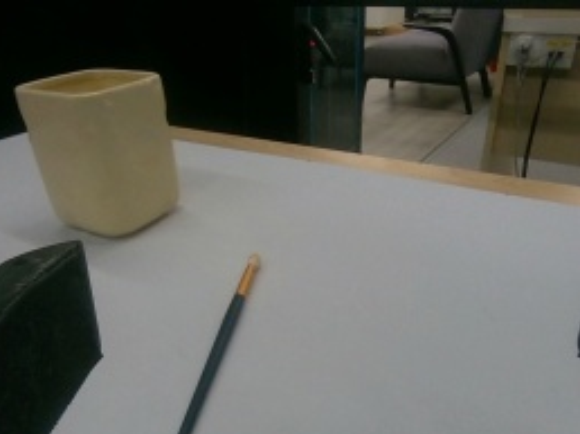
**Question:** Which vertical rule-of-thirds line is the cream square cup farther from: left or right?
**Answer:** Right.

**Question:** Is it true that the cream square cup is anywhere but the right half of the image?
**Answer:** Yes.

